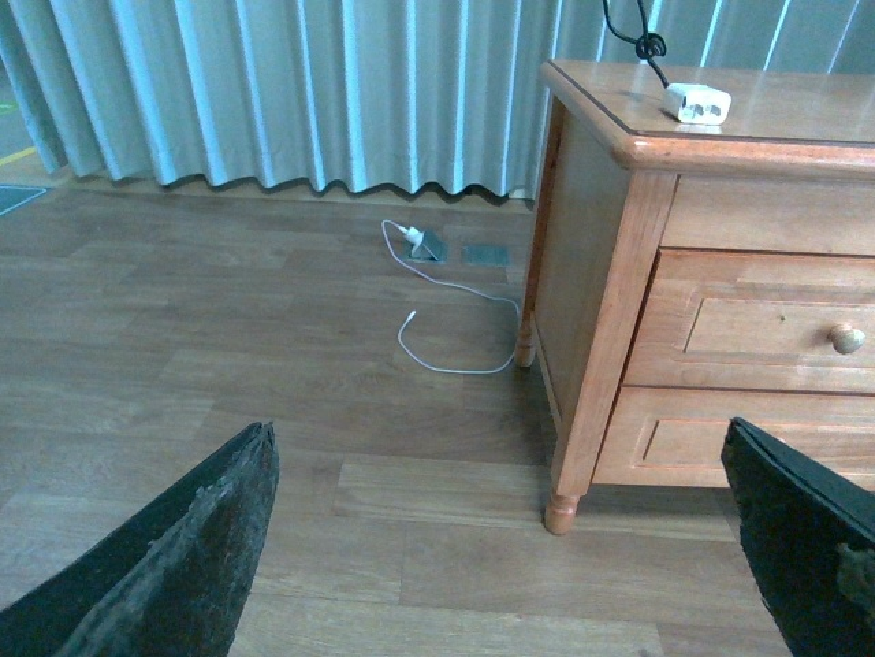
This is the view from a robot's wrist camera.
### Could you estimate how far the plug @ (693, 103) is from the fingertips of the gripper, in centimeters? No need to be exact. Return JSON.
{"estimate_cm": 43}

